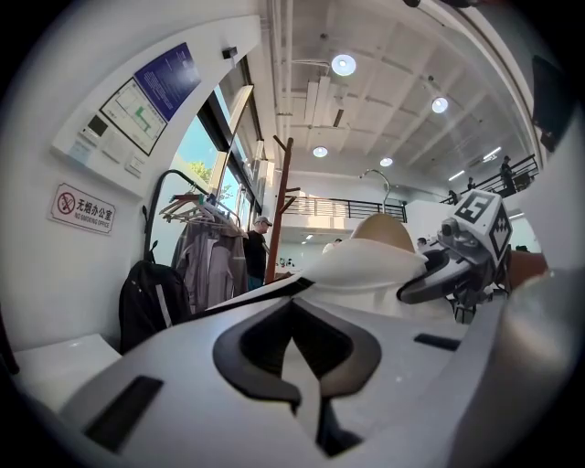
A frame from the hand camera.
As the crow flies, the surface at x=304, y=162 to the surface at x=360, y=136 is 2.34 meters.
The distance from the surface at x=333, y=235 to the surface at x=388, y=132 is 4.41 meters.
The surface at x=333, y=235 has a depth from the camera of 5.48 meters.
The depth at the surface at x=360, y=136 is 4.03 meters.
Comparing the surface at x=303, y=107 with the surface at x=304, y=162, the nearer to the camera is the surface at x=303, y=107.
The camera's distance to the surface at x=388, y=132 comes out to 3.63 meters.
